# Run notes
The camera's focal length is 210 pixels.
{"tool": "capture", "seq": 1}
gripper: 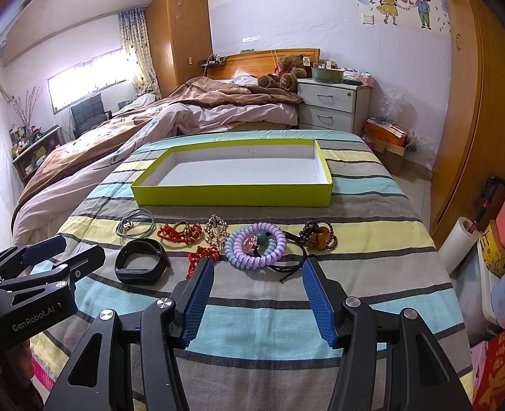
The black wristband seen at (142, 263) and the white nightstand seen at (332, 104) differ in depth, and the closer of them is the black wristband.
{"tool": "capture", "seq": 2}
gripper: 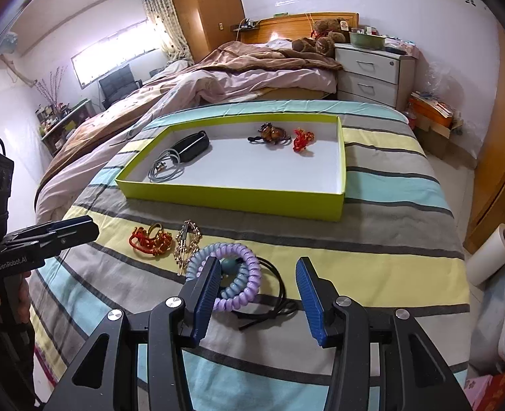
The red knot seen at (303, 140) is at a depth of 0.233 m.
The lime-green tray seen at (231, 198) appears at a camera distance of 0.183 m.
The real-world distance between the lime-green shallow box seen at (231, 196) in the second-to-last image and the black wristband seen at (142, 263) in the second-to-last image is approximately 0.134 m.
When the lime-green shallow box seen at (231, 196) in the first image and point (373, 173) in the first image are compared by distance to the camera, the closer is the lime-green shallow box seen at (231, 196) in the first image.
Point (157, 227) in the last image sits 0.207 m from the camera.
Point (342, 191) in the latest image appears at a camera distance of 0.146 m.
